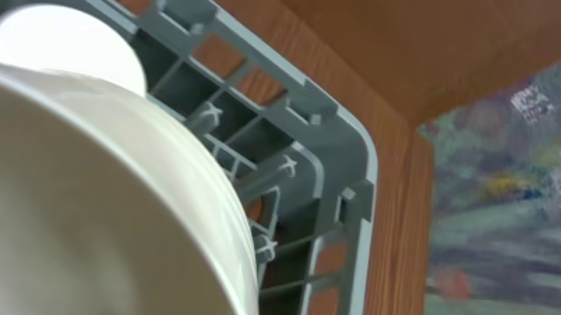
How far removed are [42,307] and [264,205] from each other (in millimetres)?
223

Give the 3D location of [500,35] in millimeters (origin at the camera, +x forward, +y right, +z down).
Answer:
(432, 200, -110)

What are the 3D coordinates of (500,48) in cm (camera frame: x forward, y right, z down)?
(44.0, 20.4, -10.1)

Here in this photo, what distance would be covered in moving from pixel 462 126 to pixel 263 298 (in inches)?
12.98

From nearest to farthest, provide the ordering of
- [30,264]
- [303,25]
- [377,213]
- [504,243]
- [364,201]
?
[30,264] < [364,201] < [377,213] < [303,25] < [504,243]

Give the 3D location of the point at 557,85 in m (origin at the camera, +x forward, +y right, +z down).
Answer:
(0.449, 0.263, -0.067)

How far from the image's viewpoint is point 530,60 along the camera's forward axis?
44.0 centimetres

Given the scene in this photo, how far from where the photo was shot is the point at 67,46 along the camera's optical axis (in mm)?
172

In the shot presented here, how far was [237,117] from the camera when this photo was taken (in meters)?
0.304

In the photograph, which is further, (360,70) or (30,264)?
(360,70)

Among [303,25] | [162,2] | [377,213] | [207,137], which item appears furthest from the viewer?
[303,25]

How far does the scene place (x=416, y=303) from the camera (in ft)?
1.384

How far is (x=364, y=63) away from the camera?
1.610 ft

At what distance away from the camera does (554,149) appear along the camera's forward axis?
498 mm

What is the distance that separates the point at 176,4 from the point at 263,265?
172 mm

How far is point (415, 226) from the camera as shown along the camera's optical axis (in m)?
0.465

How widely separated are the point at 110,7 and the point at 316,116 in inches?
5.39

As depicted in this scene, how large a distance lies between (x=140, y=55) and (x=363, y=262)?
0.180 m

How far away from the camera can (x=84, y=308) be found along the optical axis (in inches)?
4.93

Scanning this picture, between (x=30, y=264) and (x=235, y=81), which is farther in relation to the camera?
(x=235, y=81)

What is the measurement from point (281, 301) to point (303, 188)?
3.21 inches

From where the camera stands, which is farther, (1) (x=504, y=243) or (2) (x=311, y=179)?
(1) (x=504, y=243)

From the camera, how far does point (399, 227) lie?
0.448 metres
